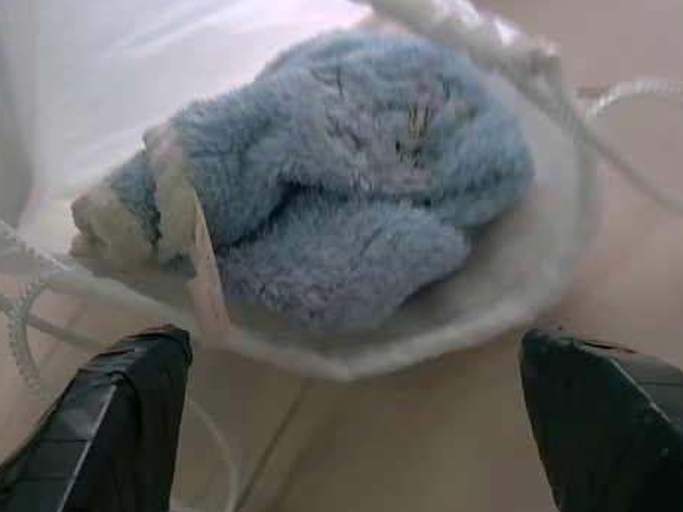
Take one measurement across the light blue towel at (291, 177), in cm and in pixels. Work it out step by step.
Real span ≈ 6.6 cm
Edges: (233, 90), (386, 319)
Apparent span = √((386 − 233)² + (319 − 90)²) = 275 px
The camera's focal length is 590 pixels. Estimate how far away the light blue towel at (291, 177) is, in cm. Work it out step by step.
Distance = focal length × real span / apparent span = 590 × 6.6 / 275 = 14.2 cm
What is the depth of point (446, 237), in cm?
13.4
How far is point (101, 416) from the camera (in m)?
0.066
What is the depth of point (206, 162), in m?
0.133
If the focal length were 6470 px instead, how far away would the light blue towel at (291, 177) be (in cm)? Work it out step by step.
Distance = focal length × real span / apparent span = 6470 × 6.6 / 275 = 155.3 cm
